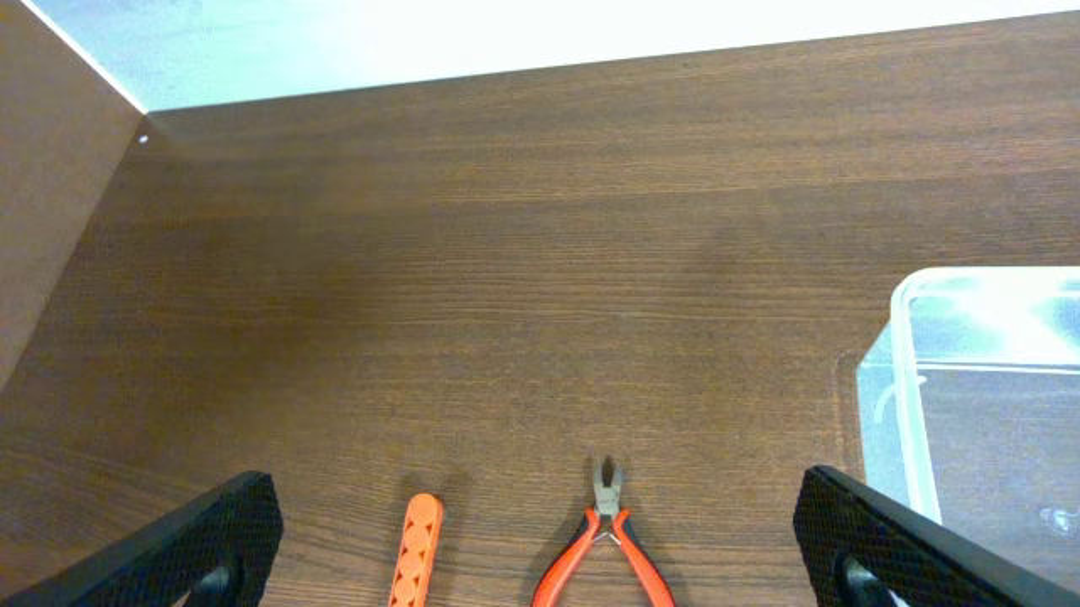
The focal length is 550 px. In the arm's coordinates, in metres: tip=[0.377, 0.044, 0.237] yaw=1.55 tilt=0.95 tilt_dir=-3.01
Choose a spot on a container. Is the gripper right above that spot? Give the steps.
Container: at (969, 370)
Spot straight below the gripper: (629, 559)
Gap right in the image ≈ 0.203 m
Gap up in the image ≈ 0.098 m
Image right, in the arm's axes = (cos(yaw), sin(yaw)) = (cos(1.55), sin(1.55)) = (0.021, 1.000)
Image up, in the arm's axes = (-sin(yaw), cos(yaw)) = (-1.000, 0.021)
Move = gap right * image right + gap up * image up = 0.203 * (0.021, 1.000) + 0.098 * (-1.000, 0.021) = (-0.094, 0.205) m
New position = tip + move = (0.377, 0.044) + (-0.094, 0.205) = (0.283, 0.249) m
Length of the move = sqrt((-0.094)^2 + 0.205^2) = 0.226 m
Lined up (within 0.02 m)? 0.226 >= 0.02, so no
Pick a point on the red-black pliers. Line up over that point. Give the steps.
Red-black pliers: at (601, 515)
Spot straight below the gripper: (629, 559)
Gap right in the image ≈ -0.014 m
Gap up in the image ≈ 0.024 m
Image right, in the arm's axes = (cos(yaw), sin(yaw)) = (cos(1.55), sin(1.55)) = (0.021, 1.000)
Image up, in the arm's axes = (-sin(yaw), cos(yaw)) = (-1.000, 0.021)
Move = gap right * image right + gap up * image up = -0.014 * (0.021, 1.000) + 0.024 * (-1.000, 0.021) = (-0.024, -0.013) m
New position = tip + move = (0.377, 0.044) + (-0.024, -0.013) = (0.353, 0.031) m
Length of the move = sqrt((-0.024)^2 + (-0.013)^2) = 0.027 m
Already lined up (within 0.02 m)? 0.027 >= 0.02, so no
